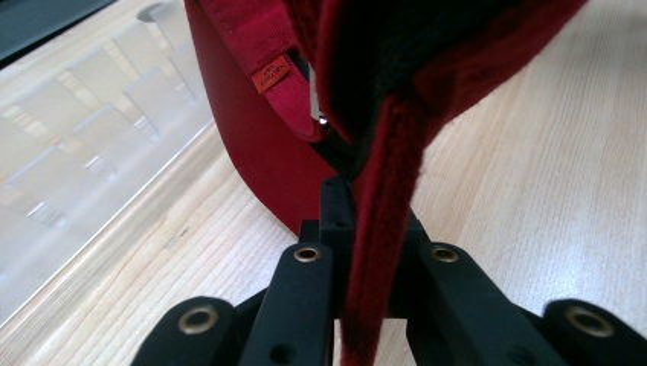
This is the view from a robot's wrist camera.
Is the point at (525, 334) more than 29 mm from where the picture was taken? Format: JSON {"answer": true}
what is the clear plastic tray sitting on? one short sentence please the clear plastic tray is on a light wood-grain surface.
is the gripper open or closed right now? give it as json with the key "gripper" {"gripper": "closed"}
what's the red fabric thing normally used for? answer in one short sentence it's a cap, worn on the head to keep the sun out of your eyes.
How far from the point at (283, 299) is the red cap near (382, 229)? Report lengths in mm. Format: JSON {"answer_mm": 23}
